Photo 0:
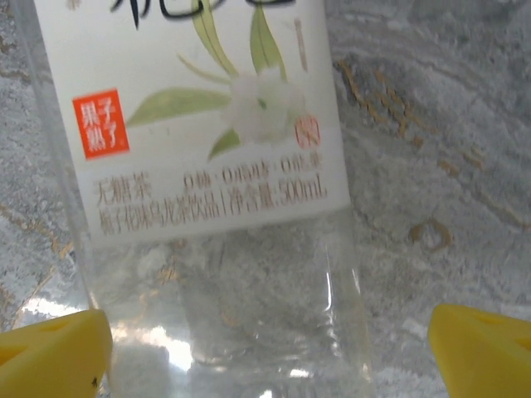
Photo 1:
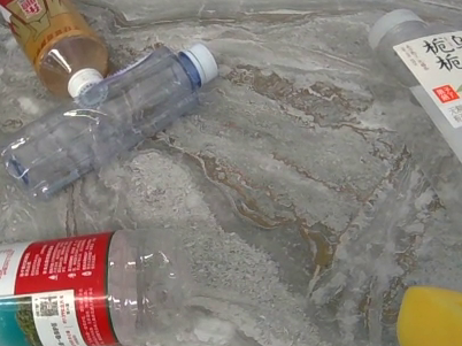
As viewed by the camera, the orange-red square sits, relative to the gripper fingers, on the right.
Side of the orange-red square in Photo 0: left.
